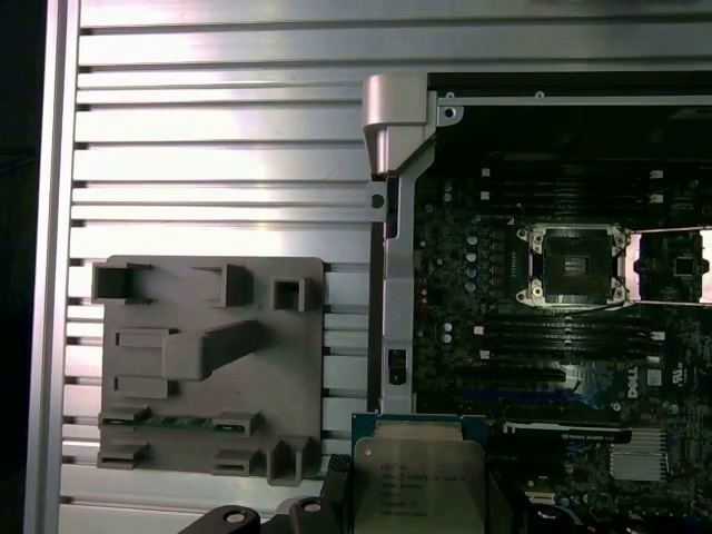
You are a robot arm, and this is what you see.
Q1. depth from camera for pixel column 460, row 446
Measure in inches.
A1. I'd say 5.2 in.

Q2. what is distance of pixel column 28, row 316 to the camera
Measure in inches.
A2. I'd estimate 48.7 in.

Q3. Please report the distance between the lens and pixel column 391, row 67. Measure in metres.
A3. 0.421 m, roughly.

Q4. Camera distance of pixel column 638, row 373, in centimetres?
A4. Somewhere near 37.4 cm.

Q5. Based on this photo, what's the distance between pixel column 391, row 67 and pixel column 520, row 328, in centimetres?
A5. ~27.2 cm

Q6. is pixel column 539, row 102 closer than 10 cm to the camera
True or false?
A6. False

